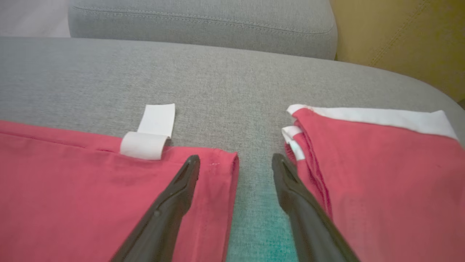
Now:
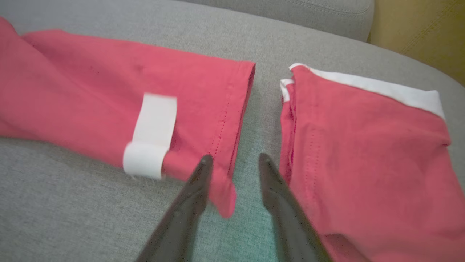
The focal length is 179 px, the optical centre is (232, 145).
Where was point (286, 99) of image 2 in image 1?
[299, 157]
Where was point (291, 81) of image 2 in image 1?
[298, 130]
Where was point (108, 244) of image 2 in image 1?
out of view
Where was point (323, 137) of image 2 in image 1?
[364, 207]
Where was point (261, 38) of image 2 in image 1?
[240, 73]
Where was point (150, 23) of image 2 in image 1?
[108, 73]
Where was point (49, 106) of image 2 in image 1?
out of view
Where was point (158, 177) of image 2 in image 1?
out of view
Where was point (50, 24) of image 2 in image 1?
out of view
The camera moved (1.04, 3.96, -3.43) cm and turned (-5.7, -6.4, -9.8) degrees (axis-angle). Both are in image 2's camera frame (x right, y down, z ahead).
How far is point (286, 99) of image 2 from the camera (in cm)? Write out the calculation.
Same point in image 1: (299, 157)
Lens distortion: small
Without the rotation = (299, 157) rotated by (5.7, 6.4, 9.8) degrees = (321, 153)
Parallax in y = 153 − 99 = 54 px
Pixels from centre = 153 − 145 = 8 px
Depth = (focal length × move down − pixels from centre × move ahead) / parallax = (179 × 3.96 − 8 × (-3.43)) / 54 = (708.84 − (-27.44)) / 54 = 736.28 / 54 = 13.6 cm
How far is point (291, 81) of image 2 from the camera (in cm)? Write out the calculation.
Same point in image 1: (298, 130)
Lens distortion: small
Without the rotation = (298, 130) rotated by (5.7, 6.4, 9.8) degrees = (326, 125)
Parallax in y = 125 − 81 = 44 px
Pixels from centre = 125 − 145 = -20 px
Depth = (focal length × move down − pixels from centre × move ahead) / parallax = (179 × 3.96 − (-20) × (-3.43)) / 44 = (708.84 − 68.6) / 44 = 640.24 / 44 = 14.6 cm
